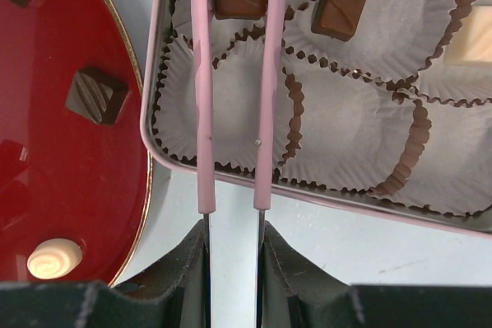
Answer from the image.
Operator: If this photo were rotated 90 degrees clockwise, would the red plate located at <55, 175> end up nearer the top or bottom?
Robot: top
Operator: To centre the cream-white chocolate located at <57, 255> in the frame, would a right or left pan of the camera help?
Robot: left
